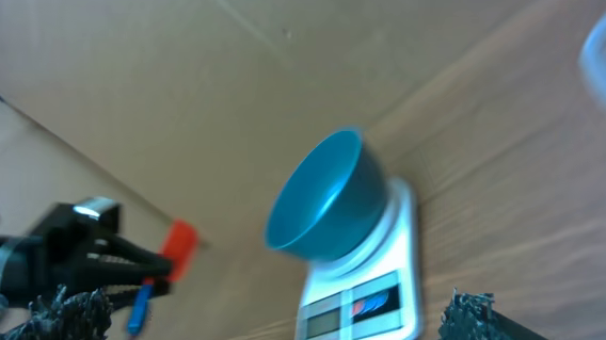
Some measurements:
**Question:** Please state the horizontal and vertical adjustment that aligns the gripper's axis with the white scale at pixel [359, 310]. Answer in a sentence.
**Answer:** Move 3 in right and 7 in down.

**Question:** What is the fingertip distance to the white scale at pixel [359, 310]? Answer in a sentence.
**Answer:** The white scale is 11 in away.

